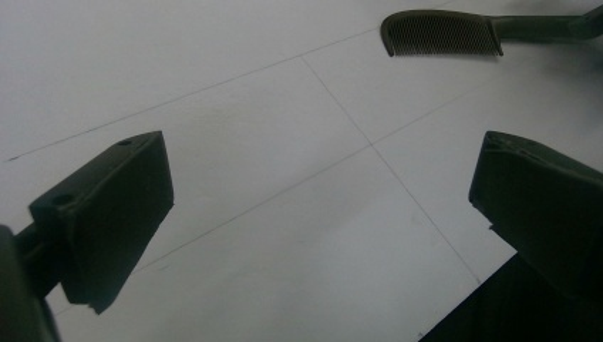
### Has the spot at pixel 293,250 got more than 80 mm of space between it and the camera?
yes

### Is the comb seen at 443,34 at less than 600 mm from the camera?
yes

